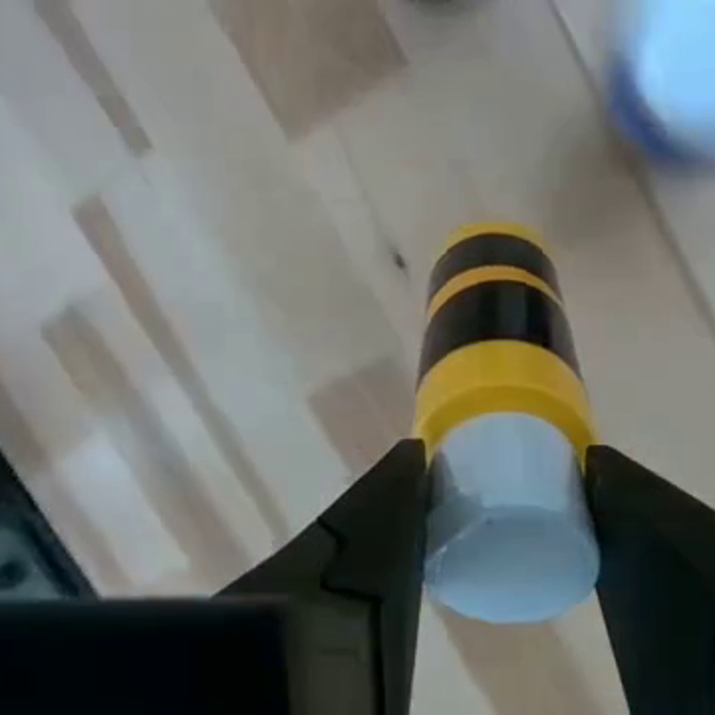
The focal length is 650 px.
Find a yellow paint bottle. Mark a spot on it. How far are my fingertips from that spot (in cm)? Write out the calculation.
Where the fingertips would meet: at (512, 472), depth ≈ 10.9 cm
Yellow paint bottle: at (497, 378), depth ≈ 10.1 cm
Ahead = object depth - fingertip depth = 10.1 - 10.9 = -0.8 cm
Right of the fingertips ≈ -0.3 cm
Down from the fingertips ≈ -1.6 cm
Straight-line distance = sqrt(ahead^2 + right^2 + down^2) = sqrt((-0.8)^2 + (-0.3)^2 + (-1.6)^2) = 1.8 cm
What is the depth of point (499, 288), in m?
0.124
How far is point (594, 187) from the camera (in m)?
0.189
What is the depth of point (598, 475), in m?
0.092
